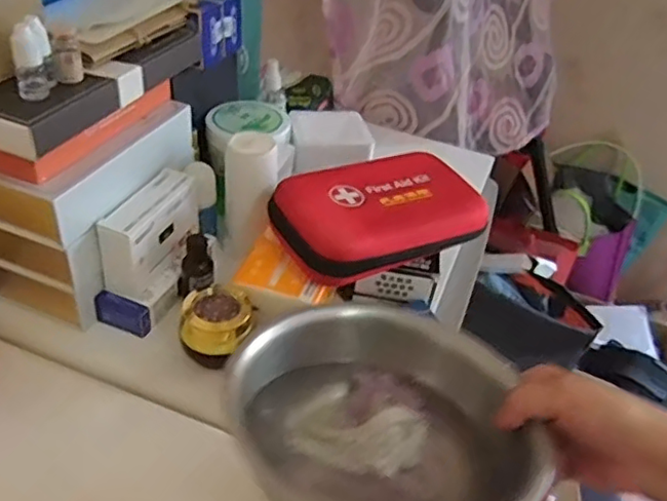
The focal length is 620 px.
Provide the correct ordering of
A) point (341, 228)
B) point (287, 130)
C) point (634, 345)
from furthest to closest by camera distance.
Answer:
1. point (634, 345)
2. point (287, 130)
3. point (341, 228)

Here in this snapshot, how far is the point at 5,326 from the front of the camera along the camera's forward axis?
0.576m

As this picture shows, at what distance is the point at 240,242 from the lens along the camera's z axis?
2.227 feet

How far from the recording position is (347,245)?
556 millimetres

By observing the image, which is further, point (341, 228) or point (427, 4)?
point (427, 4)

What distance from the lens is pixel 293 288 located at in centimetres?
57.6

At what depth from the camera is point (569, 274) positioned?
1.650 metres

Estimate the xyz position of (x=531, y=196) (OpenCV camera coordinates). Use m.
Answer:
(0.526, -0.143, 1.655)

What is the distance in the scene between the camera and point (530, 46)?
3.651 ft

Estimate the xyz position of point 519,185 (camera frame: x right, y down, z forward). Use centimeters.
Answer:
(49.9, -17.5, 166.8)

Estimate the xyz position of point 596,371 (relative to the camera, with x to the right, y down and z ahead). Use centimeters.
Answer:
(60.1, 27.5, 141.9)

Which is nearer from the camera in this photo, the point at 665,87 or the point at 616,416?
the point at 616,416

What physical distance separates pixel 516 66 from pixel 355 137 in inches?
21.35

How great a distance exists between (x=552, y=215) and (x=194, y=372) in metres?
1.255

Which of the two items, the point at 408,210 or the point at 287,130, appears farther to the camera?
the point at 287,130

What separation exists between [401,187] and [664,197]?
54.84 inches

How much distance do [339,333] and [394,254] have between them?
11.0 cm

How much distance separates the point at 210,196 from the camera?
65.3 centimetres

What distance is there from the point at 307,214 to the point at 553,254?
1121 mm

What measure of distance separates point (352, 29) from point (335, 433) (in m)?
0.525

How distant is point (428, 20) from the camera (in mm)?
828

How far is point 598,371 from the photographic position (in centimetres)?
142.0

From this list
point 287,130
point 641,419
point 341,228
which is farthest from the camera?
point 287,130
